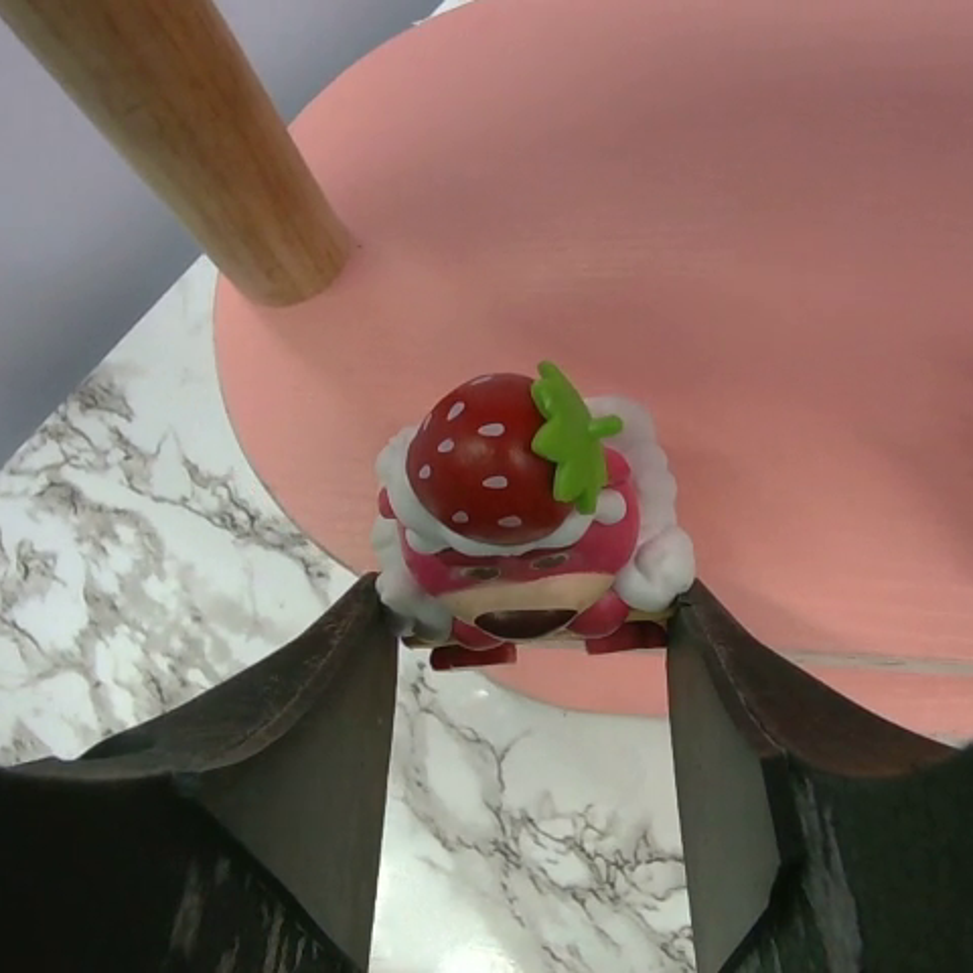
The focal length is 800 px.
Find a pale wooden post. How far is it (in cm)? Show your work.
Position in the image: (181, 122)
Edge pixels: (132, 166), (248, 64)
Apparent span = √((248 - 132)² + (166 - 64)²) = 154 px
Actual span ≈ 2.7 cm
Depth = focal length · actual span / apparent span = 800 · 2.7 / 154 = 14.0 cm
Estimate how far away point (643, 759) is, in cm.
6.8
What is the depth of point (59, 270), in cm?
41.4
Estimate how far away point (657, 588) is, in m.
0.123
